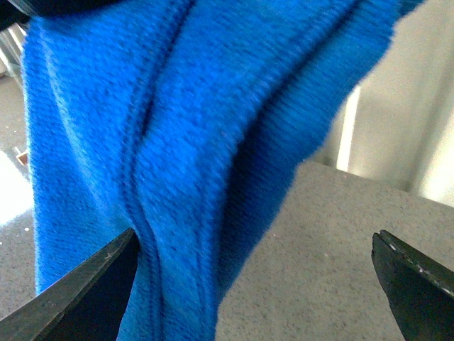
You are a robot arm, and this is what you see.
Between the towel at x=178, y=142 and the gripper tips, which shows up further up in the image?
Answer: The towel at x=178, y=142.
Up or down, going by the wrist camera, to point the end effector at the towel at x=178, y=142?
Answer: Up.
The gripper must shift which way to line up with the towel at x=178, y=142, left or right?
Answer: Left.
